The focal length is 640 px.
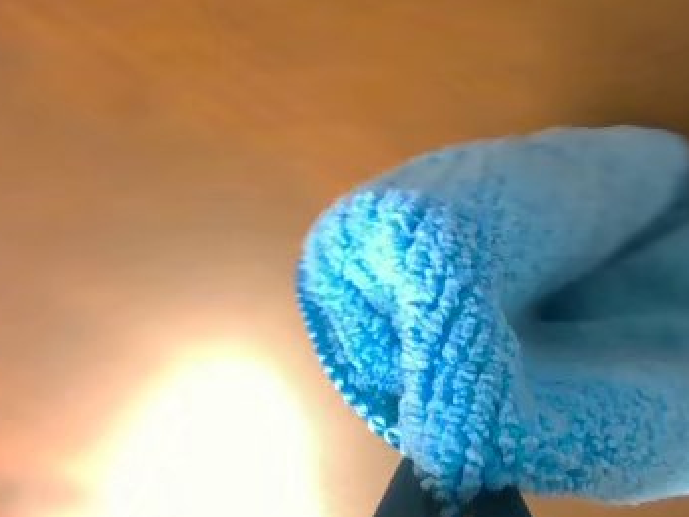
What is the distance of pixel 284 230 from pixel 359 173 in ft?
0.16

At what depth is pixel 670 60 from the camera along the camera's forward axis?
0.936 ft

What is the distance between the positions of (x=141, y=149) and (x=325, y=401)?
16.2cm

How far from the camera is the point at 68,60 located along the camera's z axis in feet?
1.20

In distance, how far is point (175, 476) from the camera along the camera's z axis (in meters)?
0.34

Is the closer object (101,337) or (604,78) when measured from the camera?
(604,78)

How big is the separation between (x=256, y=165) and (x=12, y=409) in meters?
0.18

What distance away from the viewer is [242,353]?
0.34 m

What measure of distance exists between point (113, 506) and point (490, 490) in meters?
0.32

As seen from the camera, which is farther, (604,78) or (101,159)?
(101,159)

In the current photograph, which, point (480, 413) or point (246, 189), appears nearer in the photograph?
point (480, 413)

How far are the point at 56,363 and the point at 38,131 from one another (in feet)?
0.41

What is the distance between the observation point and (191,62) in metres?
0.35

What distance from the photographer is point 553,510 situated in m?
0.29

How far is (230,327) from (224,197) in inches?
2.62

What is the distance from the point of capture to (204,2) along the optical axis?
348 mm

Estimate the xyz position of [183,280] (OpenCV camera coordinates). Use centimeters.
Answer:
(-8.1, 1.1, 34.5)

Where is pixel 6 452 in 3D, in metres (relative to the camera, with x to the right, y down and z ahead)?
(-0.176, 0.103, 0.367)

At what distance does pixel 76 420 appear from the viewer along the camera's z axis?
0.36m

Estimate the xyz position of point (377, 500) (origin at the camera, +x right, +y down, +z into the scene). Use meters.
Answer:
(0.017, 0.118, 0.314)

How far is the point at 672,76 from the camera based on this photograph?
0.934 ft

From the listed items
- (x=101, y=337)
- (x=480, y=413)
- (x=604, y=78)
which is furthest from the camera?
(x=101, y=337)

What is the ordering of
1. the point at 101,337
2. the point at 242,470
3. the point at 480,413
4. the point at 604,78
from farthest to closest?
the point at 101,337
the point at 242,470
the point at 604,78
the point at 480,413
